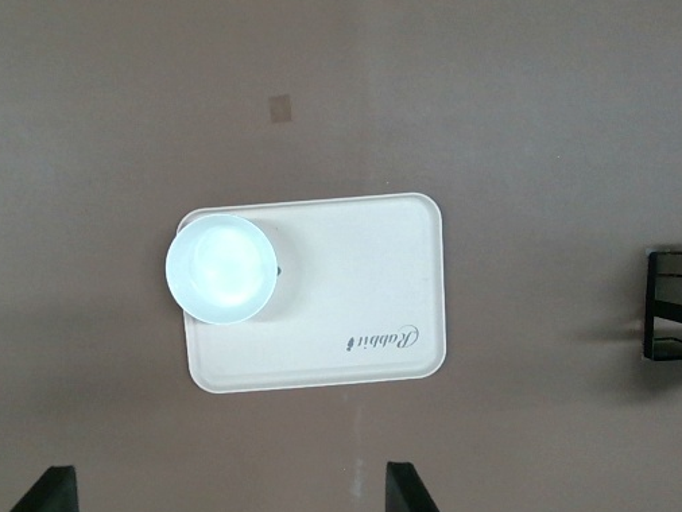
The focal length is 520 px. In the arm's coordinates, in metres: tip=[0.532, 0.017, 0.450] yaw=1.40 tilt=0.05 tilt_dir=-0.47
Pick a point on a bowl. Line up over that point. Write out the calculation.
Bowl: pixel (223, 263)
Spot straight below the gripper: (263, 280)
Error right in the picture ~ -0.047 m
Error up in the picture ~ 0.017 m
Picture right, in the arm's axes = (cos(yaw), sin(yaw)) = (cos(1.40), sin(1.40)) = (0.170, 0.985)
Picture up, in the arm's axes = (-sin(yaw), cos(yaw)) = (-0.985, 0.170)
Move = error right * picture right + error up * picture up = -0.047 * (0.170, 0.985) + 0.017 * (-0.985, 0.170) = (-0.025, -0.043) m
New position = tip + move = (0.532, 0.017) + (-0.025, -0.043) = (0.507, -0.026) m
Distance to move = sqrt((-0.025)**2 + (-0.043)**2) = 0.050 m
Lined up to begin with (within 0.02 m)? 0.050 >= 0.02, so no
